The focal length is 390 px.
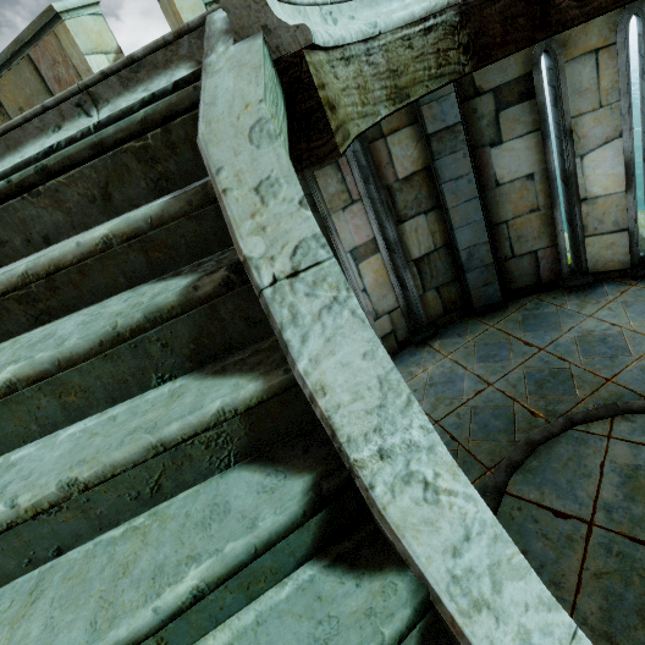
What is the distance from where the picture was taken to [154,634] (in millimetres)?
1099

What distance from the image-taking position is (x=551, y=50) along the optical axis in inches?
186

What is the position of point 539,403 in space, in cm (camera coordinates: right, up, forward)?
(266, -98, 487)

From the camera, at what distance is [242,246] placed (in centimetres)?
123

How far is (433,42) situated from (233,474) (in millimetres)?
2729

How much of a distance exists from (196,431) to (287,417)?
29 centimetres

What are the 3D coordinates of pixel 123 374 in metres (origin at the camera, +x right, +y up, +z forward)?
(-0.70, -0.18, 1.40)

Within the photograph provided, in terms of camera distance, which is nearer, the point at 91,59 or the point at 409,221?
the point at 91,59

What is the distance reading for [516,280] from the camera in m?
6.49

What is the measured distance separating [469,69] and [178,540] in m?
3.09

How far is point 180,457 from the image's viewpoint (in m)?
1.27

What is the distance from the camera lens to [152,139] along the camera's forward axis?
4.94ft

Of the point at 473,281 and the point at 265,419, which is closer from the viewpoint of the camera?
the point at 265,419

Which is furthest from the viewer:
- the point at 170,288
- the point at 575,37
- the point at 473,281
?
the point at 473,281

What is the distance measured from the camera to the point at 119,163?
1.56 meters

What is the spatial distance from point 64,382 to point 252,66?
51.1 inches

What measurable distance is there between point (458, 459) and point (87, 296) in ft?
14.4

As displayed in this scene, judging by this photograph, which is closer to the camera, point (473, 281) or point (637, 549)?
point (637, 549)

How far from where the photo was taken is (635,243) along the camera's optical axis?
224 inches

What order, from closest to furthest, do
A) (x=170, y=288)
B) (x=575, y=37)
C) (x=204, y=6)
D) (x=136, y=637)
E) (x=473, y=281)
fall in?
(x=136, y=637) → (x=170, y=288) → (x=204, y=6) → (x=575, y=37) → (x=473, y=281)

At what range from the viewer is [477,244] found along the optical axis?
6.05 metres

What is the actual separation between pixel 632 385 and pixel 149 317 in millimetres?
5345

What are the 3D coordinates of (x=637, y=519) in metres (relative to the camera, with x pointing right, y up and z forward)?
(2.76, -1.71, 3.55)
